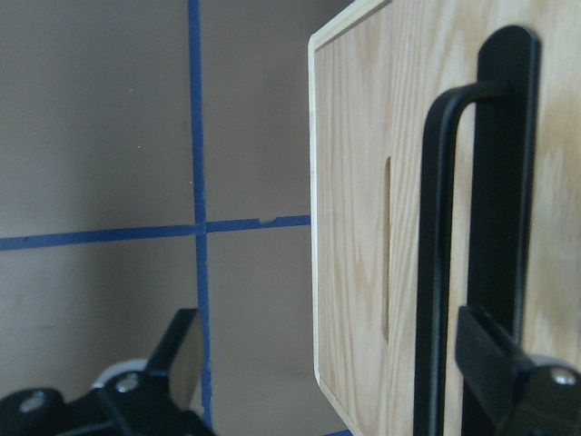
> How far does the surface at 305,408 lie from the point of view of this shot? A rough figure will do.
17 in.
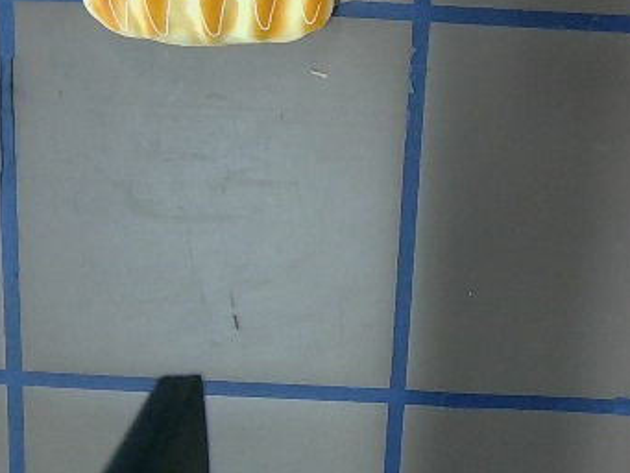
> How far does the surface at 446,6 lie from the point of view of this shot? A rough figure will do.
19 in.
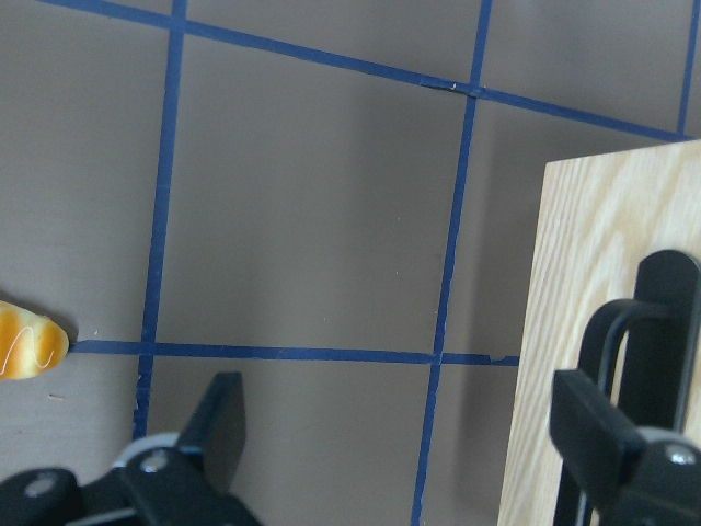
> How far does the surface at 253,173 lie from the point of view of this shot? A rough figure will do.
15 in.
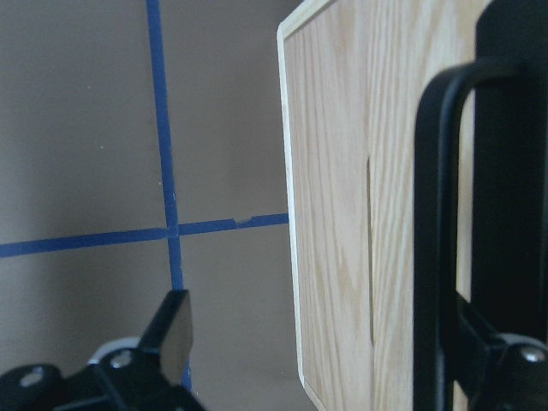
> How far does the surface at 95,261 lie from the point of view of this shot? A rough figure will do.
13 in.
